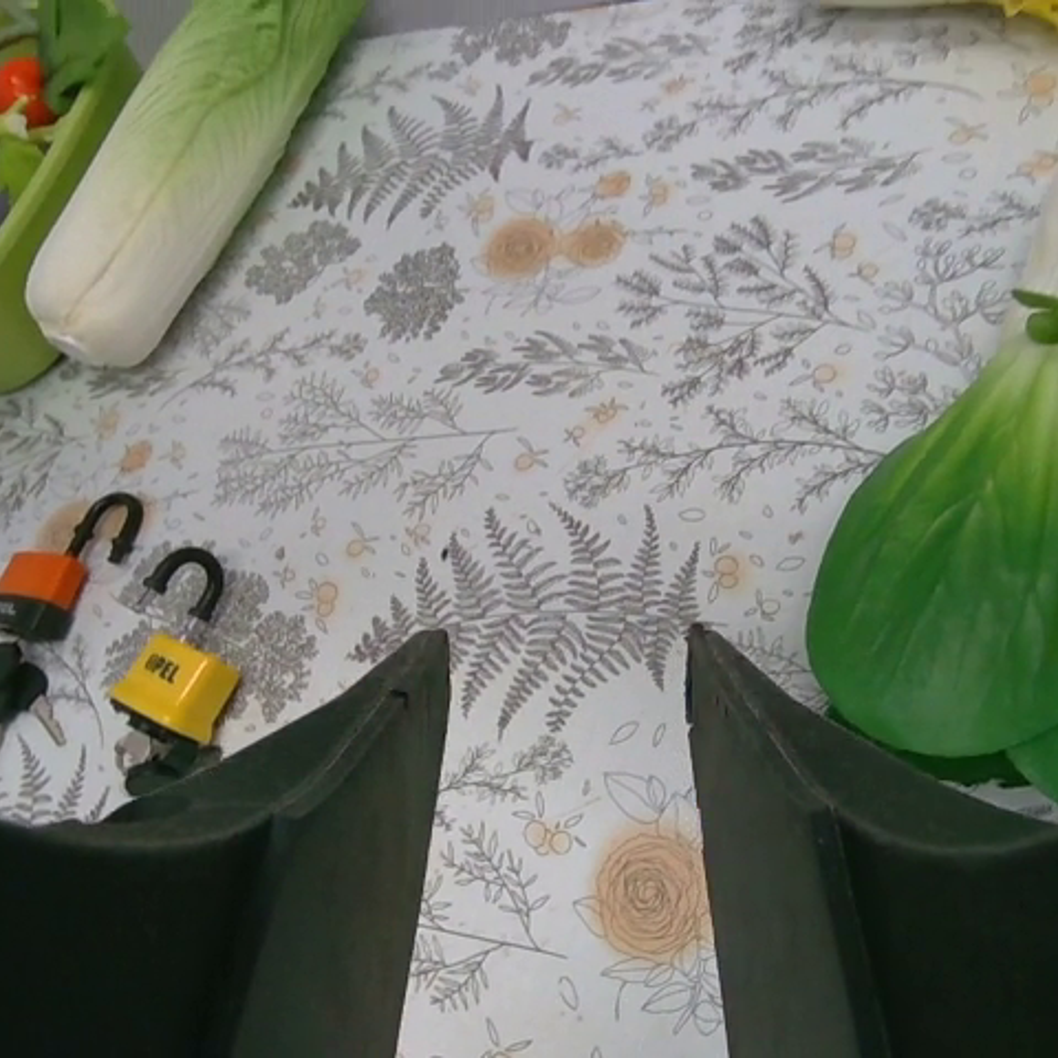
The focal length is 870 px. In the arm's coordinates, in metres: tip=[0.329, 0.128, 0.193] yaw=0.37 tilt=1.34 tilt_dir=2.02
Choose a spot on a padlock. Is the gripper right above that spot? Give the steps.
Padlock: at (31, 605)
Going straight down, the gripper lands at: (733, 811)
Offset right in the image ≈ -0.330 m
Offset up in the image ≈ 0.108 m
Image right, in the arm's axes = (cos(yaw), sin(yaw)) = (cos(0.37), sin(0.37)) = (0.932, 0.362)
Image up, in the arm's axes = (-sin(yaw), cos(yaw)) = (-0.362, 0.932)
Move = offset right × image right + offset up × image up = -0.330 × (0.932, 0.362) + 0.108 × (-0.362, 0.932) = (-0.347, -0.019) m
New position = tip + move = (0.329, 0.128) + (-0.347, -0.019) = (-0.018, 0.109) m
Length of the move = √((-0.347)² + (-0.019)²) = 0.348 m
Lined up (within 0.02 m)? 0.348 ≥ 0.02, so no
